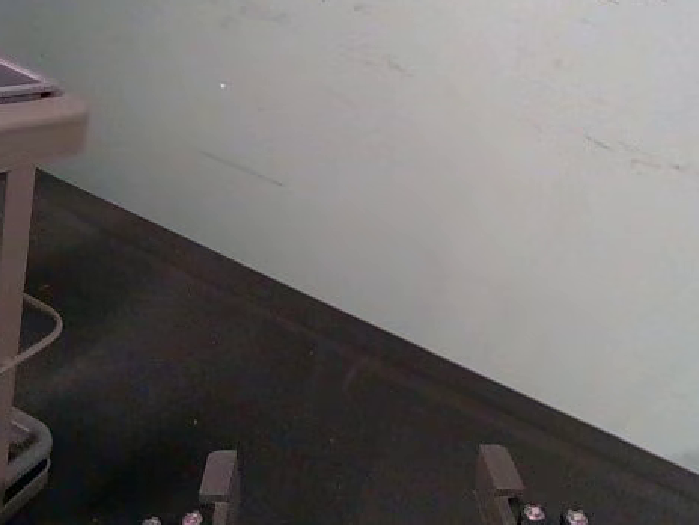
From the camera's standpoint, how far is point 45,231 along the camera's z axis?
39.2 centimetres

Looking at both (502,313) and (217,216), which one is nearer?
(502,313)

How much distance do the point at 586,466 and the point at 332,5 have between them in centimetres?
52.0

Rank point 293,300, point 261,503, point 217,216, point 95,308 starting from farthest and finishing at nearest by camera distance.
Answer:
1. point 217,216
2. point 293,300
3. point 95,308
4. point 261,503

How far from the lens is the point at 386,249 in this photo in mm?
742

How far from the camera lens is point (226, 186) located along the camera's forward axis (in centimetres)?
76.5

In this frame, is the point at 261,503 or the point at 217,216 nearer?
the point at 261,503

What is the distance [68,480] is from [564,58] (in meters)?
0.580

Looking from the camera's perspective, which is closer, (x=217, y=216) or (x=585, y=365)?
(x=585, y=365)

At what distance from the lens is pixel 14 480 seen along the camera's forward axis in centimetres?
21.7

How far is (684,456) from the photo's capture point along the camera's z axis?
736 millimetres

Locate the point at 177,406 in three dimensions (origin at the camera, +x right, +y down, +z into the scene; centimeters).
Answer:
(-9.0, 7.5, 30.6)

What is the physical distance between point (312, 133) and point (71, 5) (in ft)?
1.160

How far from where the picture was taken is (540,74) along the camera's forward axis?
2.038 feet

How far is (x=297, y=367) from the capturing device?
14.34 inches

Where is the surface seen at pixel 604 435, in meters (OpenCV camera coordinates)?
(0.173, 0.117, 0.414)

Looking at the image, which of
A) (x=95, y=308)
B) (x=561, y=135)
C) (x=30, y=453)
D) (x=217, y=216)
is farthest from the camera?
(x=217, y=216)

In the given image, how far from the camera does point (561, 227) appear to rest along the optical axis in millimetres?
675

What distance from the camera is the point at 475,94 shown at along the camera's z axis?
64.6cm

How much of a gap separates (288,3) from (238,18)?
64mm

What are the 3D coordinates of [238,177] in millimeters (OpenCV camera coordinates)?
(-143, -110, 756)

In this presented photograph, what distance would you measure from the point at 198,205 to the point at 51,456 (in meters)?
0.559

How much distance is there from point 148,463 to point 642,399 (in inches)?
25.05
